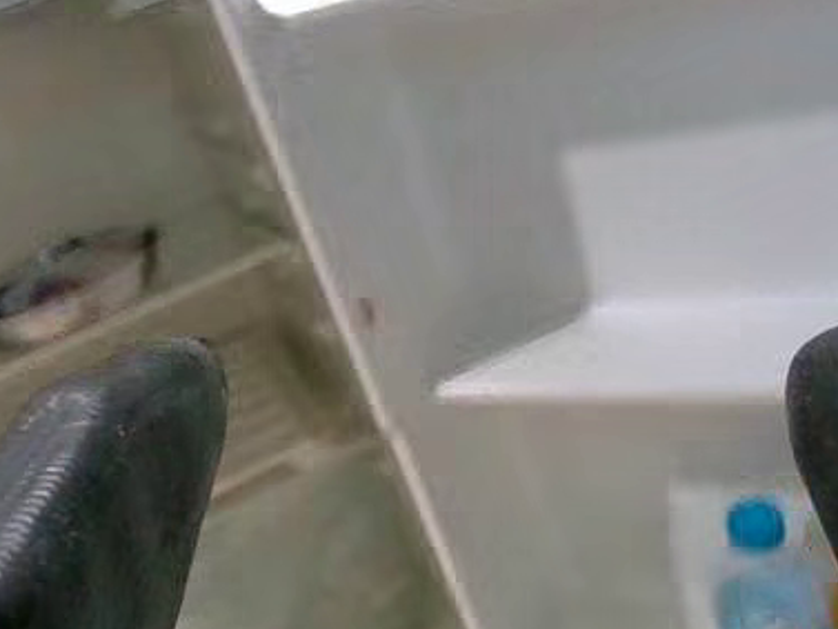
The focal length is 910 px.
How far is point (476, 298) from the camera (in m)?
0.516
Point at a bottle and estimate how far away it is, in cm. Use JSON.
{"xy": [774, 612], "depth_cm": 52.6}
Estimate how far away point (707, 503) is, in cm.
55.2
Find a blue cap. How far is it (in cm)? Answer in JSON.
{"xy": [754, 521], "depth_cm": 50.5}
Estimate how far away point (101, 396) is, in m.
0.077
